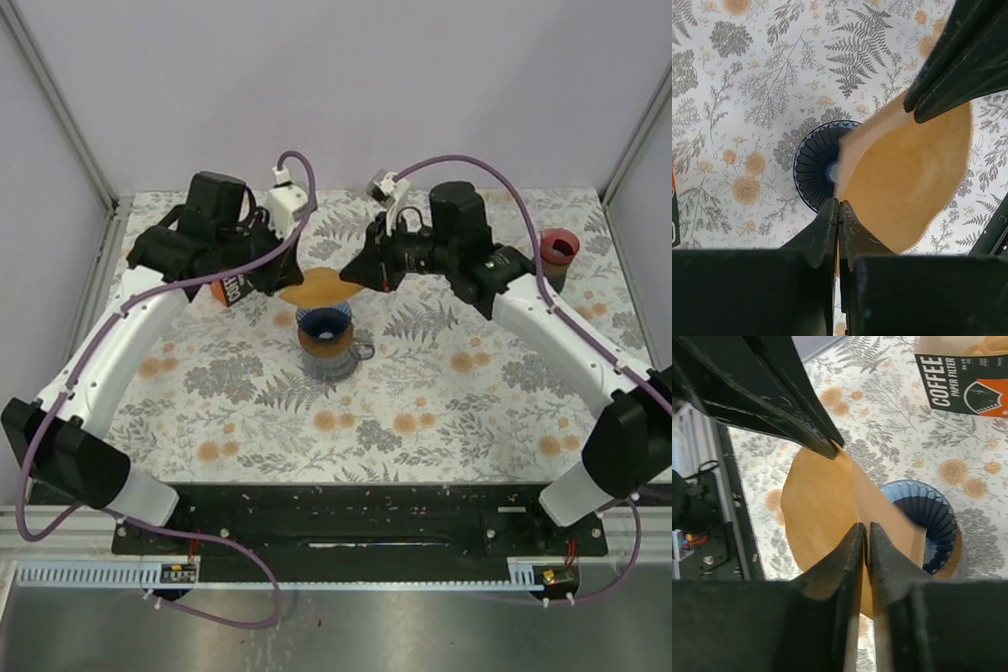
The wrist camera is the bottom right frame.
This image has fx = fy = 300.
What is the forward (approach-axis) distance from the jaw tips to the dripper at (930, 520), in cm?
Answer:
approx. 9.0 cm
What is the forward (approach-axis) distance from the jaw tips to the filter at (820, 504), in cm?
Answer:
approx. 2.9 cm
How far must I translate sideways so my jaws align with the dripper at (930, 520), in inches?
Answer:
right 2.5 in
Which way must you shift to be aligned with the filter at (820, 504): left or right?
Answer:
left
